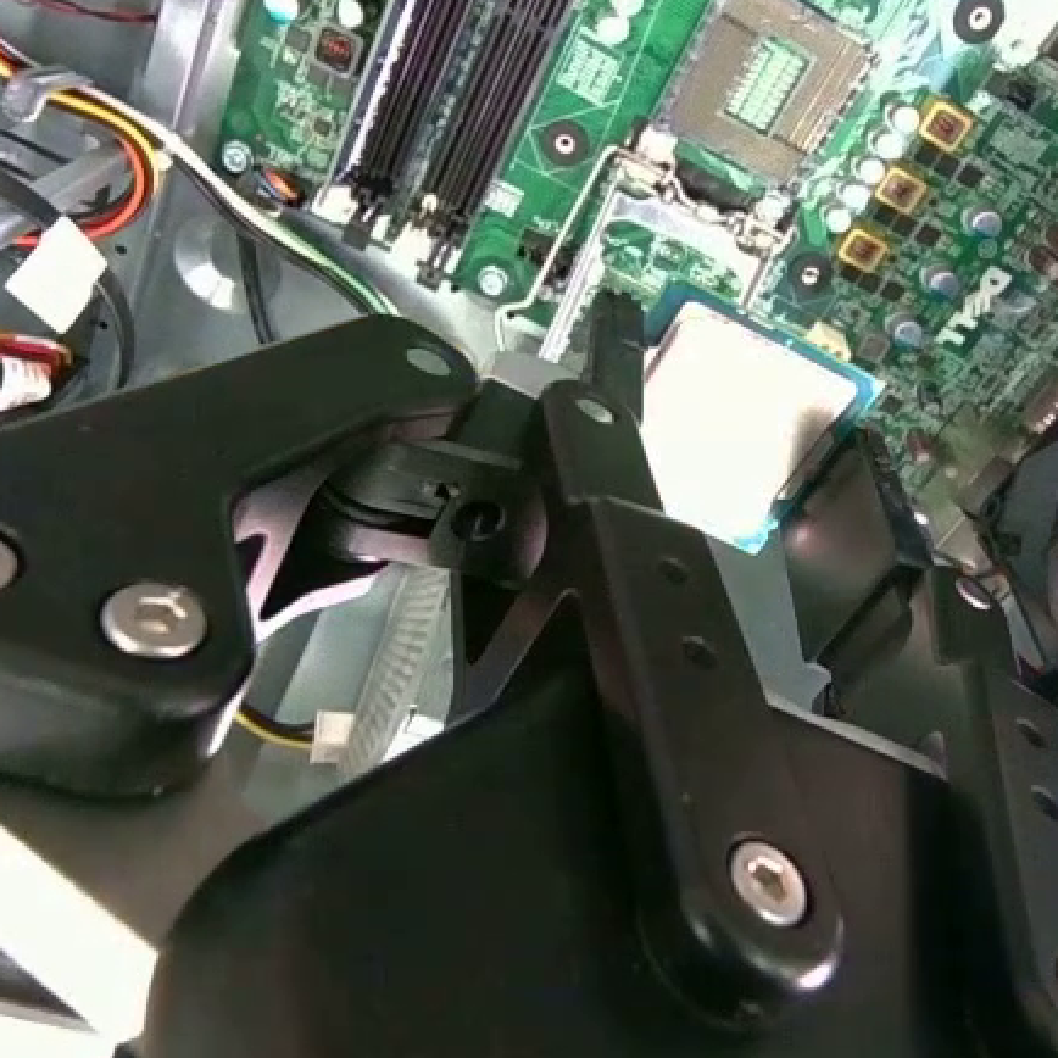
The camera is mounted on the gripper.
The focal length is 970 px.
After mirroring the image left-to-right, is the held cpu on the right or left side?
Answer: left
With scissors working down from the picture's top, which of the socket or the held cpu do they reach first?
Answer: the socket
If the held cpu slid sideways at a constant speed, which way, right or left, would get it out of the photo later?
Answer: left
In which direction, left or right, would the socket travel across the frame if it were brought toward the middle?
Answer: left
